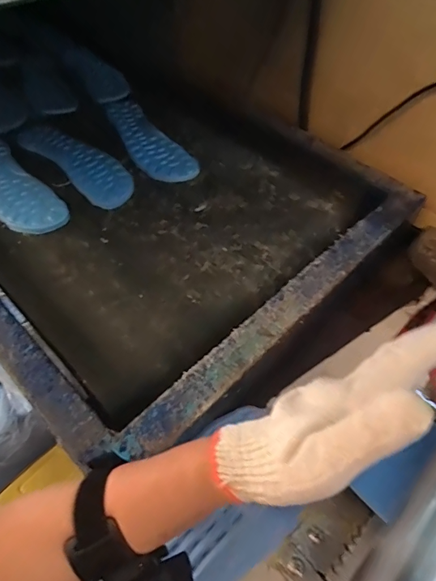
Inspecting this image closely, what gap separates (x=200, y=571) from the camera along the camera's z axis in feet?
1.217

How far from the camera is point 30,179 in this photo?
1.941 ft

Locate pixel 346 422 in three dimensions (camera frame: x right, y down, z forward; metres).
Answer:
(0.067, 0.069, 0.207)

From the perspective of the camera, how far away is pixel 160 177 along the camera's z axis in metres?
0.623

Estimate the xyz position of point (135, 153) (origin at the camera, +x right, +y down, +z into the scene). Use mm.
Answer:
(-137, -226, 656)

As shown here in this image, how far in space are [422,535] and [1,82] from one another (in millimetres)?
867

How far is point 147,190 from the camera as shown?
60.8 centimetres

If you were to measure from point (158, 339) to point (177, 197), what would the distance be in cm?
24.4

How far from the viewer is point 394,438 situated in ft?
0.615

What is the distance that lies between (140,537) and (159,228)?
0.399 metres

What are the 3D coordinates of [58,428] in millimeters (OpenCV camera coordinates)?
(-155, 134, 386)

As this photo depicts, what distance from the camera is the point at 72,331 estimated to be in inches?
17.71

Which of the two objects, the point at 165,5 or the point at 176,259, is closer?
the point at 176,259

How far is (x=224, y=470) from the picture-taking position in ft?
0.778

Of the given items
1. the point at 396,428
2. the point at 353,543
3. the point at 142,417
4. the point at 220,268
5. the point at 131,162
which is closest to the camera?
the point at 396,428

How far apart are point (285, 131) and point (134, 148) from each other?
261mm

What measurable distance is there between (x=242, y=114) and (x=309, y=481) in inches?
26.05

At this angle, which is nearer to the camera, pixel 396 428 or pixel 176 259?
pixel 396 428

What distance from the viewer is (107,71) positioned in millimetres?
777

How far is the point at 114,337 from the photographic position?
1.485 ft

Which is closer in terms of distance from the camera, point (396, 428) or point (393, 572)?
point (396, 428)

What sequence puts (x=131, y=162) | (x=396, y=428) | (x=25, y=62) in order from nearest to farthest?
(x=396, y=428), (x=131, y=162), (x=25, y=62)

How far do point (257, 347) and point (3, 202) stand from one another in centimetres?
42.3
